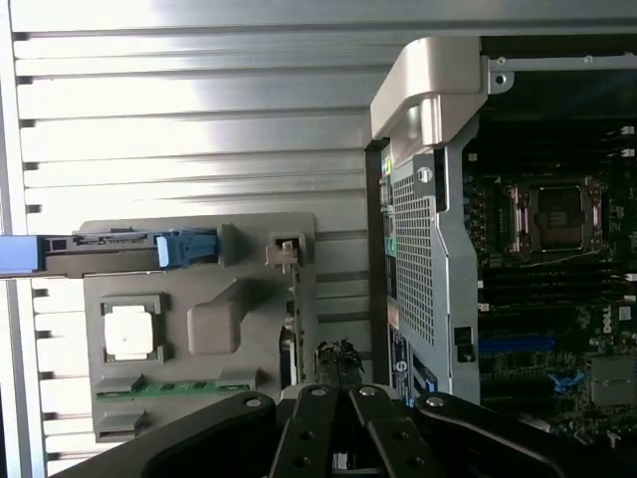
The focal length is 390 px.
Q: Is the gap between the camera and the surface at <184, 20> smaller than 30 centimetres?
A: No.
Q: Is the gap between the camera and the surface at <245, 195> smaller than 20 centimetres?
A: No.
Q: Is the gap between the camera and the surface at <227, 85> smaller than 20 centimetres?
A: No.
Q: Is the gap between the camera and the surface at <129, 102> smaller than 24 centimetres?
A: No.
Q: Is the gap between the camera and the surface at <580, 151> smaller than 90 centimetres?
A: Yes.
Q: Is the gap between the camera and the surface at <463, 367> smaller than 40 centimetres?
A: Yes.
